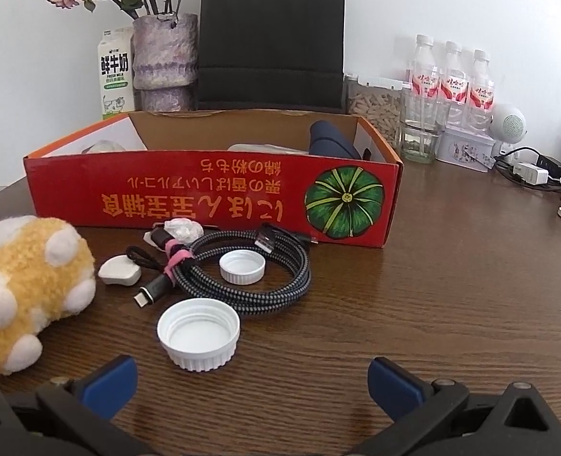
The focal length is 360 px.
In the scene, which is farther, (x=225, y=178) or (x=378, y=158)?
(x=378, y=158)

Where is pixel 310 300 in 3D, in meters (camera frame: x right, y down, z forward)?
(0.019, 0.045, 0.221)

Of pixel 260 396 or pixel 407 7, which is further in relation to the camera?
pixel 407 7

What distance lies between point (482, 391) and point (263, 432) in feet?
0.39

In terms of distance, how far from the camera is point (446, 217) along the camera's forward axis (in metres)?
0.36

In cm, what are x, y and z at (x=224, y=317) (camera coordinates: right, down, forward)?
(-2.9, 4.6, 18.0)

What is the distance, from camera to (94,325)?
7.35 inches

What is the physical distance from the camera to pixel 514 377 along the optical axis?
16.3cm

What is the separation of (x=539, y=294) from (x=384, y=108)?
439mm

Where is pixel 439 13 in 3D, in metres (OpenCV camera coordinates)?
(0.328, -0.449, 0.582)

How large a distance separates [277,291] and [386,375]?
0.339ft

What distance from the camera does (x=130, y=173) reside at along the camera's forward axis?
10.57 inches

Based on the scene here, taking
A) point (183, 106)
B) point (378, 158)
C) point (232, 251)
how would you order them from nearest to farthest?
point (232, 251), point (378, 158), point (183, 106)

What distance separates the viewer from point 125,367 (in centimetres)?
11.1

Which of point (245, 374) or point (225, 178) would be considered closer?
point (245, 374)

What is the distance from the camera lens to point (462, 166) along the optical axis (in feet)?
1.90

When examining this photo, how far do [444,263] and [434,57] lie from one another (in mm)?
520

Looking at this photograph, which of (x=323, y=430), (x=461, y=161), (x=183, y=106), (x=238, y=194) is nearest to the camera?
(x=323, y=430)

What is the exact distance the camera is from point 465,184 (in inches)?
18.89

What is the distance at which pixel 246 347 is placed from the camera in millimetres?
182

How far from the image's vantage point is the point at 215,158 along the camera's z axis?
25.9cm

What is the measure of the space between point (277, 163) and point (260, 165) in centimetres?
1.3

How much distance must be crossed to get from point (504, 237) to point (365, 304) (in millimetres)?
222
